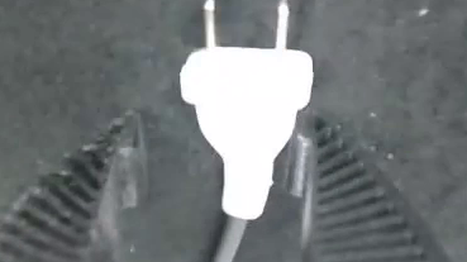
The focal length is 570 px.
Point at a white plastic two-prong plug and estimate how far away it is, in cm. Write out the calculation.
Pixel: (248, 95)
Edges: (179, 84), (294, 125)
Size in pixels = √((294 − 179)² + (125 − 84)²) = 122 px
True size ≈ 2.4 cm
Distance = focal length × true size ÷ size in pixels = 570 × 2.4 ÷ 122 = 11.2 cm
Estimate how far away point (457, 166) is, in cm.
12.7
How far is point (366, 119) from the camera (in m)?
0.122
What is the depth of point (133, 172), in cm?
11.8
